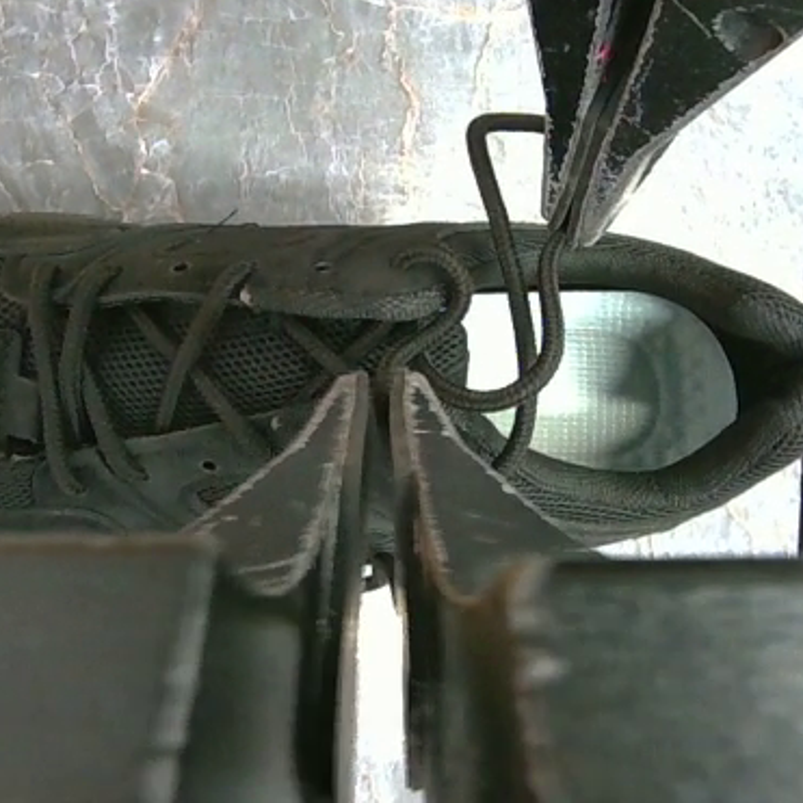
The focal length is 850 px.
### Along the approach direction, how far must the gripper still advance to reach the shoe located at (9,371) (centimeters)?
2.0 centimeters

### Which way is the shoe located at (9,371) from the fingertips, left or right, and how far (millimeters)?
left: 79 millimeters

